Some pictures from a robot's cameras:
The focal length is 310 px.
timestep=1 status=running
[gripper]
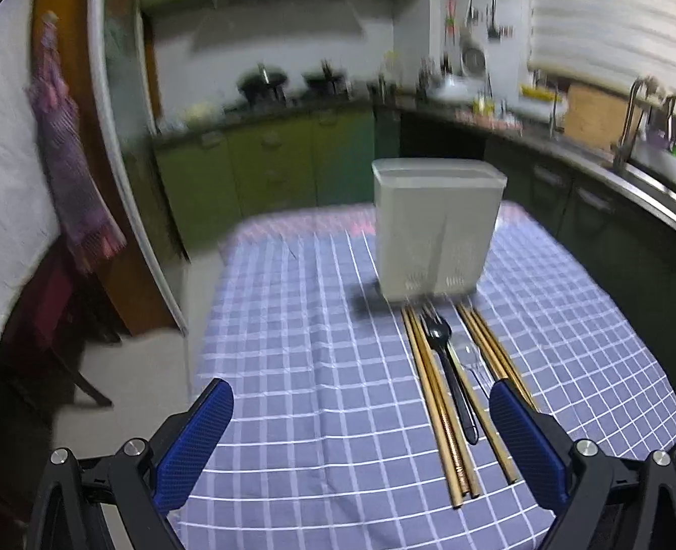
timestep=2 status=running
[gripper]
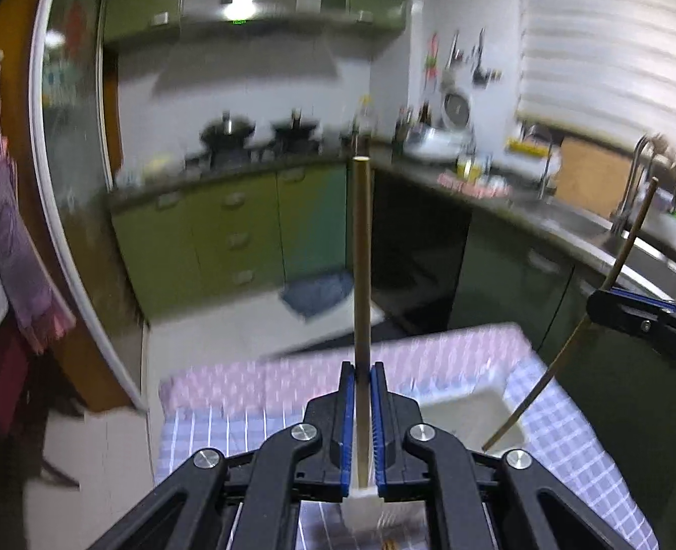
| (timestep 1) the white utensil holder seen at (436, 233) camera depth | 0.332 metres |
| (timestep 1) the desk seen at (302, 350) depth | 0.341 metres |
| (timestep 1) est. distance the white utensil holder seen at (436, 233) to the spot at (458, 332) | 0.119 metres |
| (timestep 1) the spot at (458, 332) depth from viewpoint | 0.344 metres |
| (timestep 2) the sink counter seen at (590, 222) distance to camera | 0.845 metres |
